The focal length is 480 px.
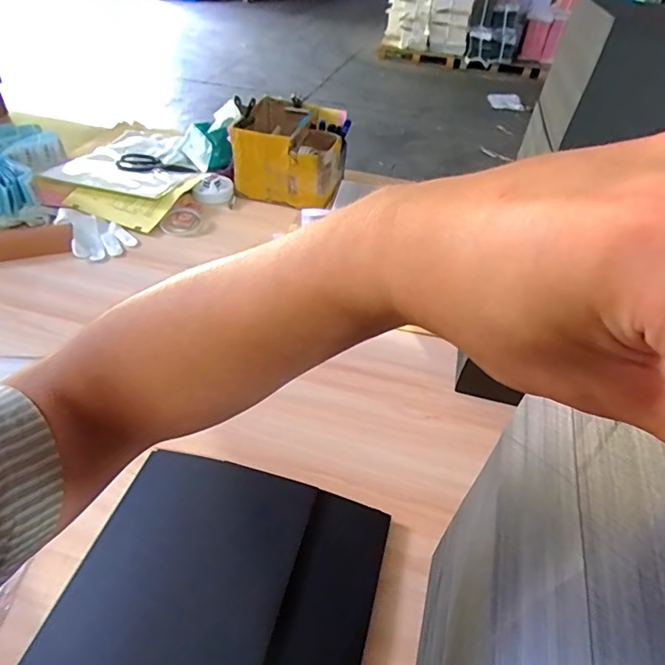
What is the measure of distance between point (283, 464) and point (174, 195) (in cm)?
66.0

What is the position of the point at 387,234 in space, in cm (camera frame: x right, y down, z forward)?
(1.7, -3.0, 14.6)

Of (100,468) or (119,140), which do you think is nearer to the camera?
(100,468)

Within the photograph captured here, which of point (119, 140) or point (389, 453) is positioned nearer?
point (389, 453)

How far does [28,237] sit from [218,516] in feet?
2.27

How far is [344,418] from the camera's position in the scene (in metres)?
0.65

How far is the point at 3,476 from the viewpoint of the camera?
0.23 metres

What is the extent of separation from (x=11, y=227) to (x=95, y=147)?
0.34 m

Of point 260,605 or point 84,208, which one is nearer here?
point 260,605

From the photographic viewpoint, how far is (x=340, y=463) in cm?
60.8

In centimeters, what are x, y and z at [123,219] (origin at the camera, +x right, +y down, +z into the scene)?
(-41.3, -22.3, 95.3)

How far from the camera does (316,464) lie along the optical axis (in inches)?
23.77

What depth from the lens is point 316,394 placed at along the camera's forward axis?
2.175 feet

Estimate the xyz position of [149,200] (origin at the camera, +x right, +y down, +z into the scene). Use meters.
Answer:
(-0.370, -0.266, 0.974)

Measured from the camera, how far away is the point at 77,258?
0.87 m

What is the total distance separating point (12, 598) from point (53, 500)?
1.102 ft

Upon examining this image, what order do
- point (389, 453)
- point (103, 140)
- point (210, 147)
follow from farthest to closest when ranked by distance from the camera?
1. point (103, 140)
2. point (210, 147)
3. point (389, 453)

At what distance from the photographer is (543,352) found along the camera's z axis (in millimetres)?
114

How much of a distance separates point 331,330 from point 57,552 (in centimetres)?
49.1

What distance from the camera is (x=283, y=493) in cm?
53.6

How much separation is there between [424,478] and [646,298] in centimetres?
56.1

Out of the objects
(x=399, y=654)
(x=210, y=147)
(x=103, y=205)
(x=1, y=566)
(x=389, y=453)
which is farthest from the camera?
(x=210, y=147)

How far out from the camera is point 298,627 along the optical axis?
1.468ft
